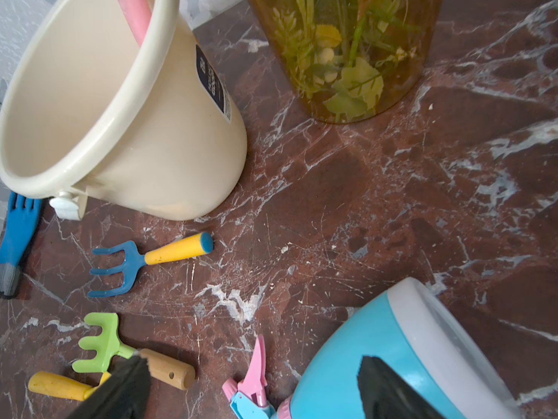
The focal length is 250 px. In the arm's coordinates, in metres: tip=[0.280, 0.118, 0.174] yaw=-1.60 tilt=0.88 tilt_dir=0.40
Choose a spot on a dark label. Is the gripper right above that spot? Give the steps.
Dark label: at (217, 91)
Where the gripper would land: (334, 333)
Error right in the picture: about -0.072 m
Error up in the picture: about 0.206 m
Picture right, in the arm's axes = (cos(yaw), sin(yaw)) = (cos(-1.60), sin(-1.60)) = (-0.029, -1.000)
Picture up, in the arm's axes = (-sin(yaw), cos(yaw)) = (1.000, -0.029)
Move = error right * picture right + error up * picture up = -0.072 * (-0.029, -1.000) + 0.206 * (1.000, -0.029) = (0.208, 0.066) m
Target = tip + move = (0.280, 0.118) + (0.208, 0.066) = (0.488, 0.184) m
Length of the move = sqrt(0.208^2 + 0.066^2) = 0.218 m
Lined up (within 0.02 m)? 0.218 >= 0.02, so no
